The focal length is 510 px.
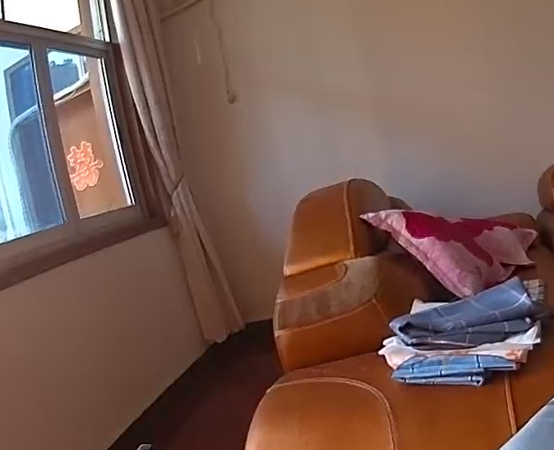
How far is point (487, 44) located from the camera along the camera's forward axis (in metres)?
2.55

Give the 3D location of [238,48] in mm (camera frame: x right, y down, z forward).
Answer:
(-259, -1063, 2952)

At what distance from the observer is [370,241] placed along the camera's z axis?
170.3 cm

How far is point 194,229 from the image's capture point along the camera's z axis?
2.84 meters

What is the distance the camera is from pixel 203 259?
2.85 m

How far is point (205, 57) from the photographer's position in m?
3.01

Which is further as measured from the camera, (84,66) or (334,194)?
(84,66)

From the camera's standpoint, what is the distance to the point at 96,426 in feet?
6.15

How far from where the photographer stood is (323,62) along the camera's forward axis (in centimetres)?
282.7

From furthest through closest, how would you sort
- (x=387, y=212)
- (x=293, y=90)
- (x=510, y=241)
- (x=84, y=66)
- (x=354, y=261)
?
(x=293, y=90) > (x=84, y=66) > (x=510, y=241) > (x=387, y=212) > (x=354, y=261)

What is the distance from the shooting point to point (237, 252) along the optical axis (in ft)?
10.07

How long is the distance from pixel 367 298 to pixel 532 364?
1.755 ft

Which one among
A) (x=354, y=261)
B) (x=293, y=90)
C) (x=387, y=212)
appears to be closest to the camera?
(x=354, y=261)

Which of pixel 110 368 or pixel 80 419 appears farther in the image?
pixel 110 368

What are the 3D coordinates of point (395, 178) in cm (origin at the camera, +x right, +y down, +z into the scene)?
(65.5, -26.9, 278.7)

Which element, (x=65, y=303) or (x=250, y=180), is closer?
(x=65, y=303)

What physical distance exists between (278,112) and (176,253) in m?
0.99

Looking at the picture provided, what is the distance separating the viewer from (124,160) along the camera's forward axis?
2.71 meters

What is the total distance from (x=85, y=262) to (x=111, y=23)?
1.43 metres

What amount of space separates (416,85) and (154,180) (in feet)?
5.04

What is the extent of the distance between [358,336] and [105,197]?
173.1cm

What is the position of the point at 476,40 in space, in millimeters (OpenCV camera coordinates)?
(1059, -1070, 2568)

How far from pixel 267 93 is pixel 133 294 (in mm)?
1376
